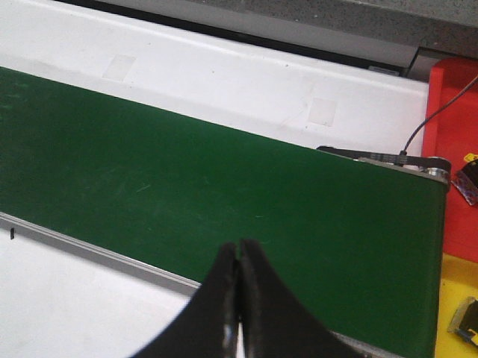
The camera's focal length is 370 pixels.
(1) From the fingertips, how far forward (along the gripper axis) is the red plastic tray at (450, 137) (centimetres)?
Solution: Approximately 31.1 cm.
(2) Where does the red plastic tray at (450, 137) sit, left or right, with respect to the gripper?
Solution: Right.
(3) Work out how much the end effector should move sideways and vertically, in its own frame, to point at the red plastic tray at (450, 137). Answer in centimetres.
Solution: Right by 23.7 cm, then down by 4.2 cm.
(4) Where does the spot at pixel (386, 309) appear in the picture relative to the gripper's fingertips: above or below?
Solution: Below.
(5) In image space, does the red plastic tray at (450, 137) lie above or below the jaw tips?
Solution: Above.
